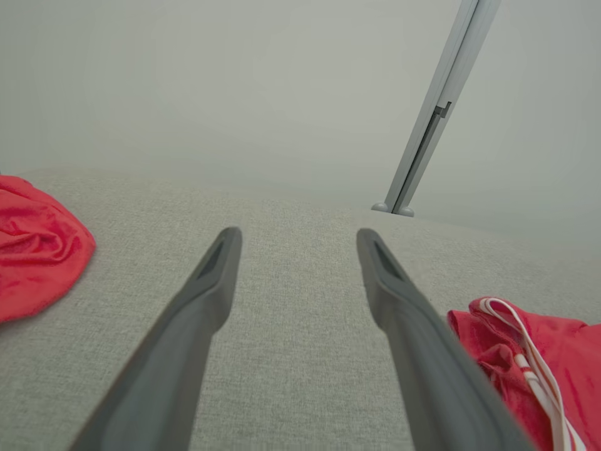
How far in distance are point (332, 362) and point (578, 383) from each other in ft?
0.570

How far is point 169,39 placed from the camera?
1.877 ft

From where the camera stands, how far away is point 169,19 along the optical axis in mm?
554

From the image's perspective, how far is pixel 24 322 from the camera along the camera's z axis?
0.684 feet

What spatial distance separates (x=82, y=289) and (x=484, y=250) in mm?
452

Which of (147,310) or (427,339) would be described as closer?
(427,339)

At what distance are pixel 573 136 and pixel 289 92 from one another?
2.107ft

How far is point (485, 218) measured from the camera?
0.776 metres

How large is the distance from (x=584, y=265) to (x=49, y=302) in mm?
639

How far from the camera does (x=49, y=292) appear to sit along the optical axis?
223 millimetres

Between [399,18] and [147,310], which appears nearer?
[147,310]

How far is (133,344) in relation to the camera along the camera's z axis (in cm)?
21.0

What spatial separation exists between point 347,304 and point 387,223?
0.192 m

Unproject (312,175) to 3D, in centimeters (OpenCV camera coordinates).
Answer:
(2.7, -11.8, 72.3)

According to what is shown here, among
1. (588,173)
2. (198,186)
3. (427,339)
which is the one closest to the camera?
(427,339)

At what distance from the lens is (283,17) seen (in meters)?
0.547

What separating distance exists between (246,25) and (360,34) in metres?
0.214

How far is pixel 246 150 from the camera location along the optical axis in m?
0.692

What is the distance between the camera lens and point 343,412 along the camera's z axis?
0.197 meters

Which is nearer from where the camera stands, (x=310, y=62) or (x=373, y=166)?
(x=310, y=62)

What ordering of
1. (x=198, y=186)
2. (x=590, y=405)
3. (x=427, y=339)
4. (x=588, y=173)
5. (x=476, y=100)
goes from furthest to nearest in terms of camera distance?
(x=588, y=173) > (x=476, y=100) > (x=198, y=186) > (x=590, y=405) > (x=427, y=339)

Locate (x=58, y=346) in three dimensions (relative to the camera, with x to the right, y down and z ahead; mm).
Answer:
(-158, 79, 200)

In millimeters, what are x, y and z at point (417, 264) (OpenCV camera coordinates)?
(132, 44, 345)
